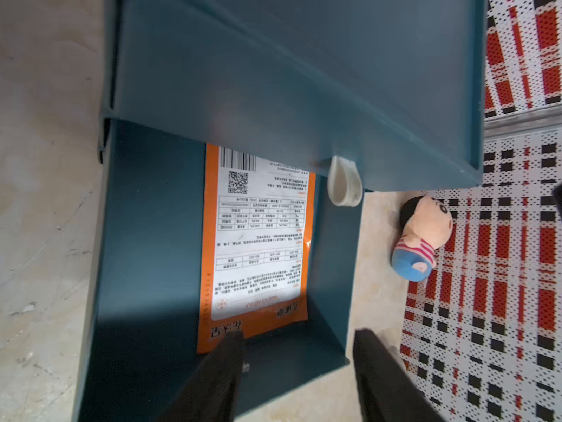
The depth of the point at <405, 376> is 2.6 inches.
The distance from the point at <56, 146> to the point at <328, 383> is 17.6 inches.
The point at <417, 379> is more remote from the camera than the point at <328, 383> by 6.4 inches.
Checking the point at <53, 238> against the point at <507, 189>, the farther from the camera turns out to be the point at <507, 189>.
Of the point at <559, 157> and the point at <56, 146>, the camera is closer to the point at <56, 146>.
